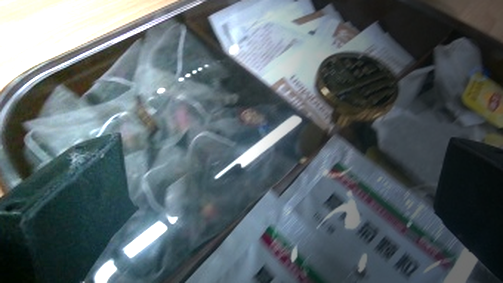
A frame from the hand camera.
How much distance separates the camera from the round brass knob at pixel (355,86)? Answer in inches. approximately 4.9 inches
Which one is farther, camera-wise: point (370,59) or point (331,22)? point (331,22)
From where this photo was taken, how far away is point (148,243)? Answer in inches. approximately 5.2 inches
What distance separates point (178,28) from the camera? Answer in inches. approximately 7.8 inches
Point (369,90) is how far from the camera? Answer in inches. approximately 4.9 inches
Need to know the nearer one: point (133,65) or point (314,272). point (314,272)
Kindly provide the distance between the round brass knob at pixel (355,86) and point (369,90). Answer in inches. approximately 0.2 inches
